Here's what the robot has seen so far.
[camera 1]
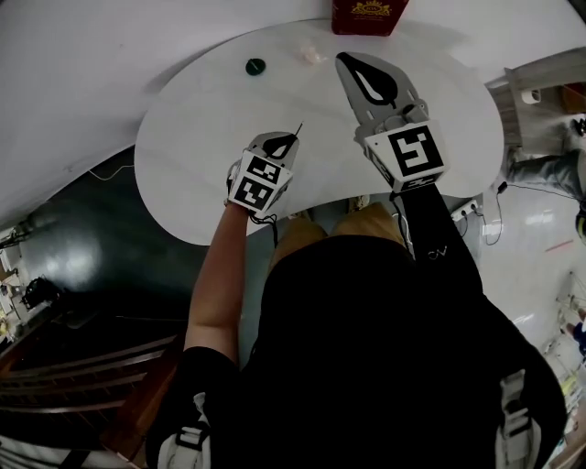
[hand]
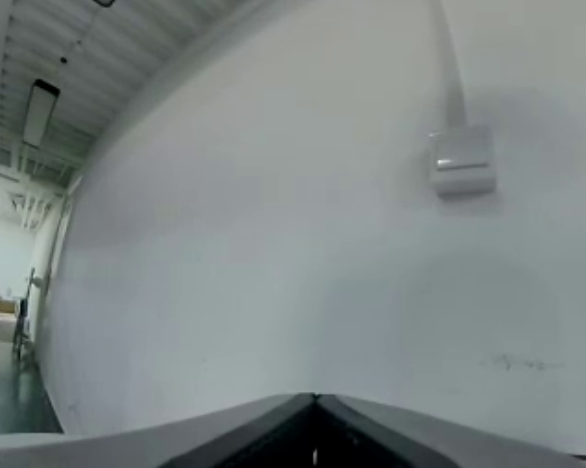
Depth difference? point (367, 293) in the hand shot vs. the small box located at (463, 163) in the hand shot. 8 cm
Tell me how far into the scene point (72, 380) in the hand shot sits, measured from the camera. 130 cm
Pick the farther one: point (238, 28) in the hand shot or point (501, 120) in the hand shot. point (238, 28) in the hand shot
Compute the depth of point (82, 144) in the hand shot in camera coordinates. 278 cm
